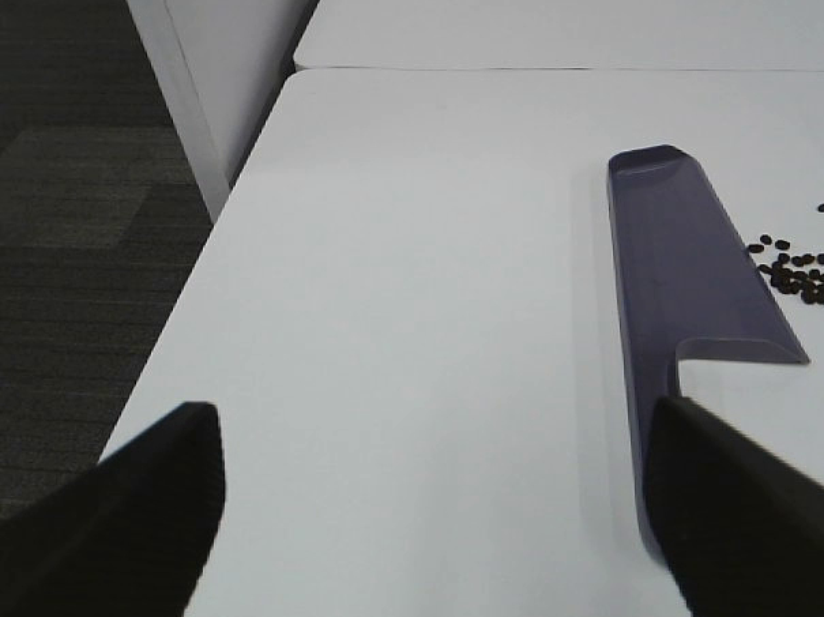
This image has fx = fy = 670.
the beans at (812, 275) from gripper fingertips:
17.6 in
